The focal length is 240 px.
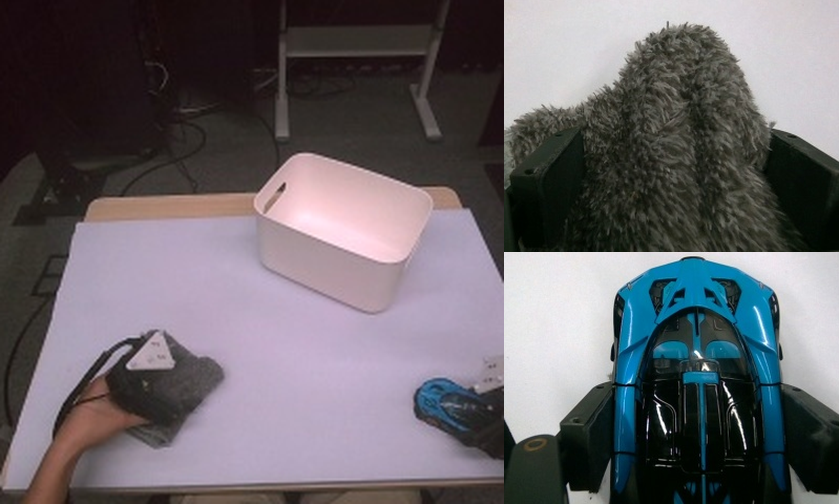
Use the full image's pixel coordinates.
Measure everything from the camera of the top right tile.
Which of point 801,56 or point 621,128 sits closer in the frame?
point 621,128

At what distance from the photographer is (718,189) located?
79mm

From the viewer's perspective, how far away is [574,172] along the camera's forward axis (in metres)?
0.081

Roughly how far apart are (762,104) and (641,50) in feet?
0.219

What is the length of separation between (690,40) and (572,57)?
0.241ft

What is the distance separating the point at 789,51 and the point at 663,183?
0.367 feet

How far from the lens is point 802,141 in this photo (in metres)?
0.086

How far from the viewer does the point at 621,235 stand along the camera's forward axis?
0.075 metres

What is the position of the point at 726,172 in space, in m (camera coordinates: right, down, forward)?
(0.018, 0.015, 0.081)

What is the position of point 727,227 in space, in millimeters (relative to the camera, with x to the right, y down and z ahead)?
(17, 31, 75)

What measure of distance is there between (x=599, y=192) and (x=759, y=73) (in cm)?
10.3

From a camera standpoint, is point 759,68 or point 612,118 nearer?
point 612,118

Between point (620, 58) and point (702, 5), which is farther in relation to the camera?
point (702, 5)

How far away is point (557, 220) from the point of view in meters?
0.068

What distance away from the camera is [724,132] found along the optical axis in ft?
0.279

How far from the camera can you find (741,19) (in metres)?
0.151

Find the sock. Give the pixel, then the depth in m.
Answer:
[675,159], 0.083 m

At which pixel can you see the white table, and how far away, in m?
(527,47), 0.136 m

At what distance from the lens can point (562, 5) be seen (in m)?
0.153
